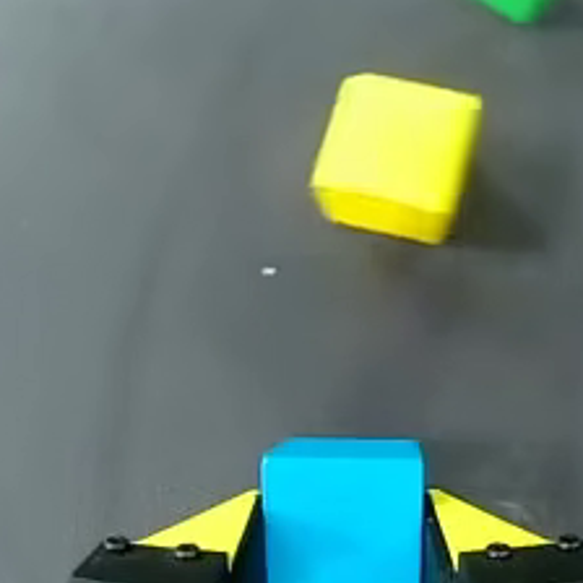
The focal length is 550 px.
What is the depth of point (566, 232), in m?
0.143
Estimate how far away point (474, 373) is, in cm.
14.0
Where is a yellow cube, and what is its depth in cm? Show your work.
Location: (394, 154)
Opposite edges: (322, 140), (467, 173)
Span in pixels = √((467 - 322)² + (173 - 140)²) = 149 px
Physical span ≈ 3.3 cm
Distance = focal length · physical span / span in pixels = 550 · 3.3 / 149 = 12.2 cm
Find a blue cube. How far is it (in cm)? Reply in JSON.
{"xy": [337, 498], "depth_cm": 9.9}
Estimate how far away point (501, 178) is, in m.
0.147
